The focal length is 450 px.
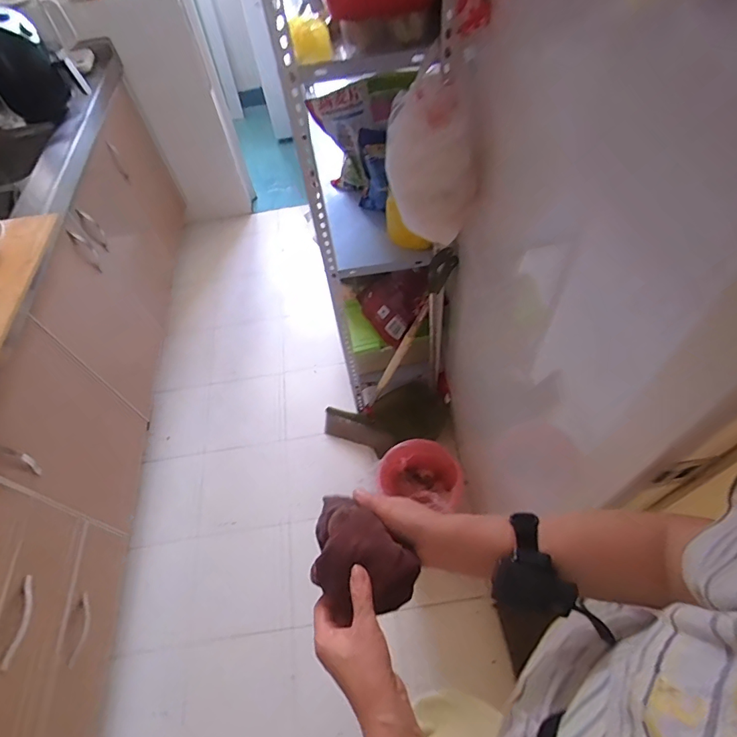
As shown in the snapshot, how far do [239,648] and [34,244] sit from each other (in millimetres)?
1277

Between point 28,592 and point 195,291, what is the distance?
1648mm

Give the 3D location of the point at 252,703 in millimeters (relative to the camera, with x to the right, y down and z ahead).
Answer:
(-340, 982, 1314)

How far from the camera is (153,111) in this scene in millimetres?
2205

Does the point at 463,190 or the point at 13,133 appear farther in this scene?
the point at 13,133

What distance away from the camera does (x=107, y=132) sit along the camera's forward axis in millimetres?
1795

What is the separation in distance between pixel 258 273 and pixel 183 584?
1609mm

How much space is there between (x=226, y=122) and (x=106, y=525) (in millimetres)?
2095

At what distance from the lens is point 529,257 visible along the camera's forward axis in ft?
4.283

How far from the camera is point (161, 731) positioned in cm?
123.0

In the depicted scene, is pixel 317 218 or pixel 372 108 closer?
pixel 317 218

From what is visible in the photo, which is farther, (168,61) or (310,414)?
(168,61)

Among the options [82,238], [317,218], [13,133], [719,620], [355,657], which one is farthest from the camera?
[13,133]

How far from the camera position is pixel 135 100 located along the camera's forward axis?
2155 mm

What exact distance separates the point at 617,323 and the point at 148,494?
5.495 feet

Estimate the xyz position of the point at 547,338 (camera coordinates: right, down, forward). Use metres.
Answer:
(0.594, -0.101, 1.489)

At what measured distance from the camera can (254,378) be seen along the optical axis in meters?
1.957

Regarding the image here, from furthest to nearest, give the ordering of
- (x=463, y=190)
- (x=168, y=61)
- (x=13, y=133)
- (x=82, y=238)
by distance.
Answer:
(x=168, y=61)
(x=13, y=133)
(x=82, y=238)
(x=463, y=190)

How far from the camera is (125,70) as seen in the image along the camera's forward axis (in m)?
2.066

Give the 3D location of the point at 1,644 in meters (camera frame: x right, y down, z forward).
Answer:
(-0.749, 0.563, 0.917)

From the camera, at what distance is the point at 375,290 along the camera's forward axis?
1.518 metres

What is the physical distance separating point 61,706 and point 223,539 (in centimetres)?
56.3

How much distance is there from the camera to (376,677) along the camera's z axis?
39.2cm
